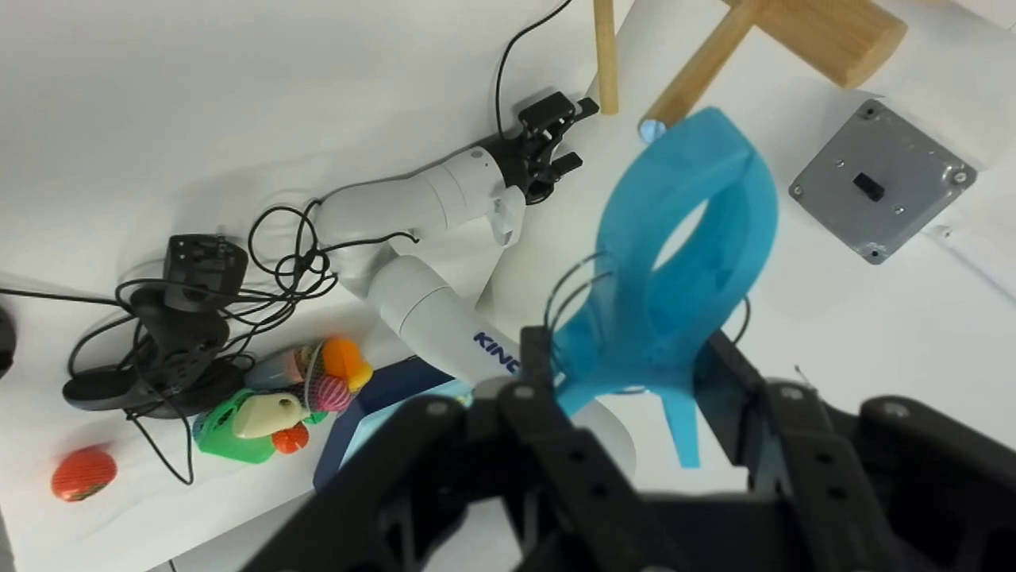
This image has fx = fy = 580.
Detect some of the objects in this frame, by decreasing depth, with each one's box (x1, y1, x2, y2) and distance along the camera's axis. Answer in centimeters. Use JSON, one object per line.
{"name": "blue box", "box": [313, 356, 471, 490], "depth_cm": 99.8}
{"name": "orange toy", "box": [271, 423, 310, 454], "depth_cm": 80.5}
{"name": "green plastic toy", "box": [194, 389, 275, 464], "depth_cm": 73.0}
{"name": "orange toy", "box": [51, 447, 117, 502], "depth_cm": 67.2}
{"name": "black joystick controller", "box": [164, 234, 248, 312], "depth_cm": 52.3}
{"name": "wooden stick", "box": [594, 0, 619, 115], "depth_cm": 26.9}
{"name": "wooden mallet", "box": [640, 0, 907, 141], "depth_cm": 16.9}
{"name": "wooden stick", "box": [640, 0, 763, 141], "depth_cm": 15.5}

